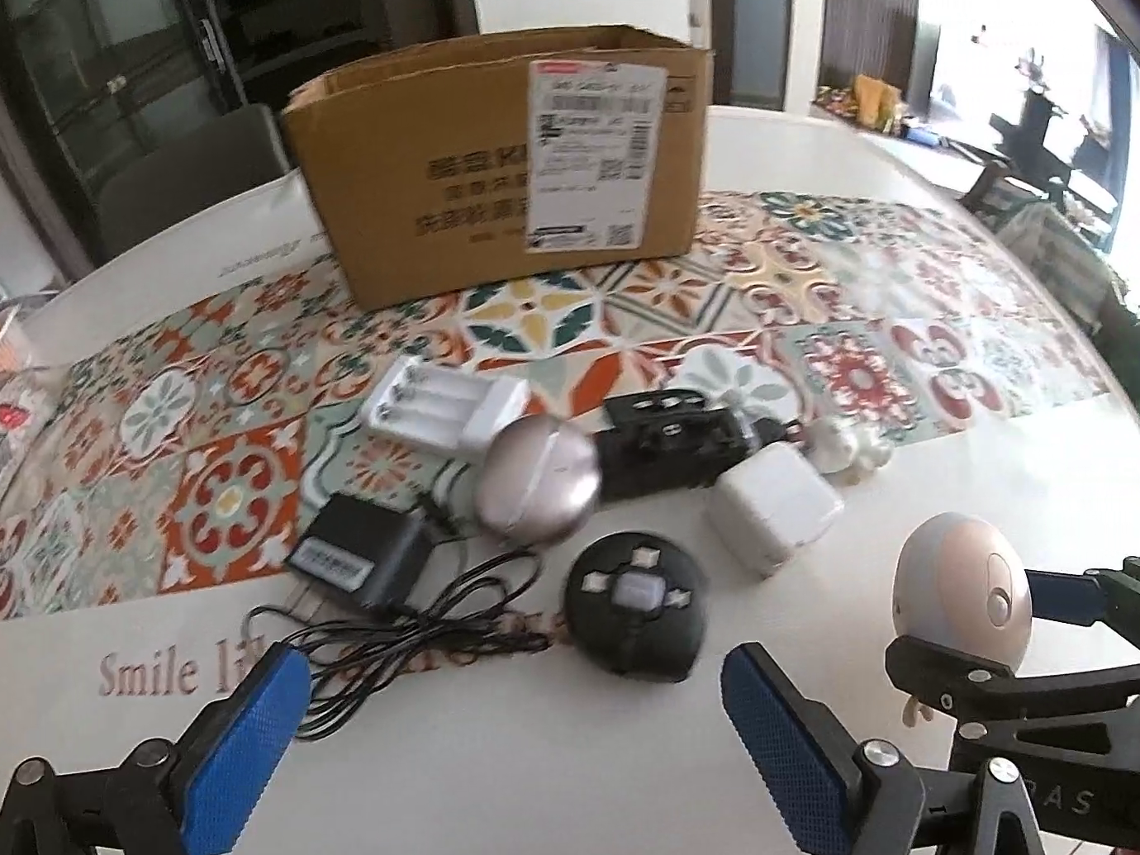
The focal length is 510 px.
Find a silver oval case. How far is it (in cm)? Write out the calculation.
Position in the image: (543, 481)
Endpoints: (485, 455), (594, 510)
Span in pixels = √((594 - 485)² + (510 - 455)²) = 122 px
Physical span ≈ 5.0 cm
Distance from the camera = focal length · physical span / span in pixels = 510 · 5.0 / 122 = 20.9 cm
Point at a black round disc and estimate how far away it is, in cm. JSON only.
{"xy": [635, 605], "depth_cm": 17.2}
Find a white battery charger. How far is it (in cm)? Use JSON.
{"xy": [439, 408], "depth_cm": 25.4}
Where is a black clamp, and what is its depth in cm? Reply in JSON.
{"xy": [675, 439], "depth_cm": 20.4}
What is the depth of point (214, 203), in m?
0.567
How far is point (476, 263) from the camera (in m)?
0.299
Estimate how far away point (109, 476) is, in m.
0.281
